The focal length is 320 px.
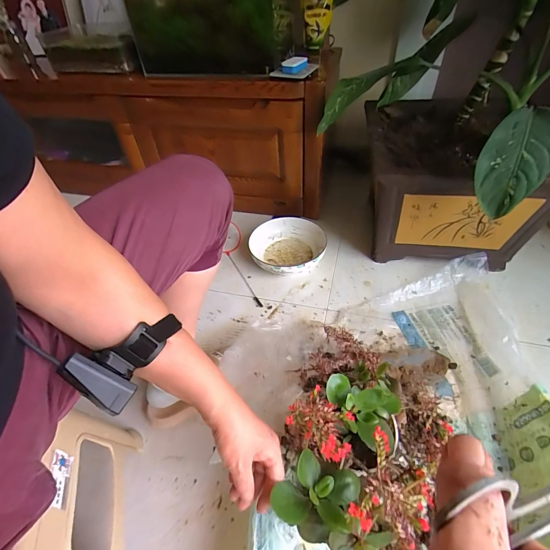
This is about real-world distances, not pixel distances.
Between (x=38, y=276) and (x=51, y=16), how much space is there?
150.9cm

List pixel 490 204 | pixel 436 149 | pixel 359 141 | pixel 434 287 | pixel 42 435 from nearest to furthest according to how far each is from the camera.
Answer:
pixel 42 435 → pixel 490 204 → pixel 436 149 → pixel 434 287 → pixel 359 141

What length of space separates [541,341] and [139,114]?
1241mm

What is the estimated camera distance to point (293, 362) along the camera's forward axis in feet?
2.30

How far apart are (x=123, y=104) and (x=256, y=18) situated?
0.47 metres

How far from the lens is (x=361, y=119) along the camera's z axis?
41.84 inches

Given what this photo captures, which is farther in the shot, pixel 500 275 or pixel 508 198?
pixel 500 275

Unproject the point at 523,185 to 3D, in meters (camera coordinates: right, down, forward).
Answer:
(0.446, -0.161, 0.572)

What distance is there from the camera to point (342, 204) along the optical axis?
3.917 ft

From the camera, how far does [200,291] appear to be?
1.587ft

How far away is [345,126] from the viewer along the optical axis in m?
1.13

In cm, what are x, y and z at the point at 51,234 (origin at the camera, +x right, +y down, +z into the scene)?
(-17.1, -3.1, 24.4)

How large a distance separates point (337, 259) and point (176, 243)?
0.64 m

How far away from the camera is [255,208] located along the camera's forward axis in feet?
3.68

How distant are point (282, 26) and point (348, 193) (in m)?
0.57

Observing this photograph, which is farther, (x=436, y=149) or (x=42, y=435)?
(x=436, y=149)

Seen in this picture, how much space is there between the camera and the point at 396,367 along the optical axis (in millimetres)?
683

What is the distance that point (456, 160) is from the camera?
0.70 m

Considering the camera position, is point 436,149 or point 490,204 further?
point 436,149

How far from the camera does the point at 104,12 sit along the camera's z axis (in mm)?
1171

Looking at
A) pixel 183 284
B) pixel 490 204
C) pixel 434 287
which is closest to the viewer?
pixel 183 284

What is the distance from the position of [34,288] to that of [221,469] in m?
0.49

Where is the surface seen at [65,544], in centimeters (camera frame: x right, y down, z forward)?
(-23.6, 30.3, 35.9)
